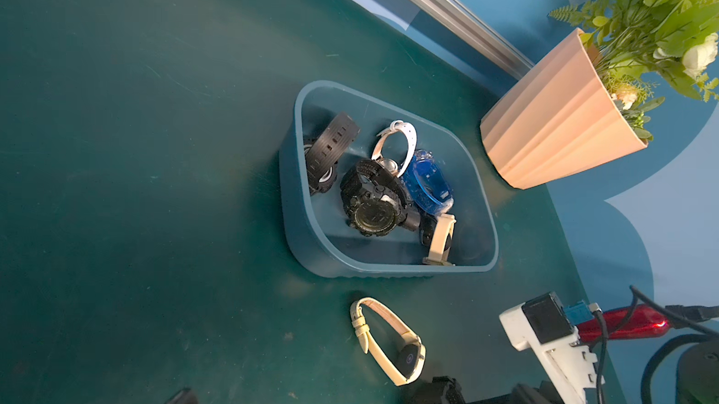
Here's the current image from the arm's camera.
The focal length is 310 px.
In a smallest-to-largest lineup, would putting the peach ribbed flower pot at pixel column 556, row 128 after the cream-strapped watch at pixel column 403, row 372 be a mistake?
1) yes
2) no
2

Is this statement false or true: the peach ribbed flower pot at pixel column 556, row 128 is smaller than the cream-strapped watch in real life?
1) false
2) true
1

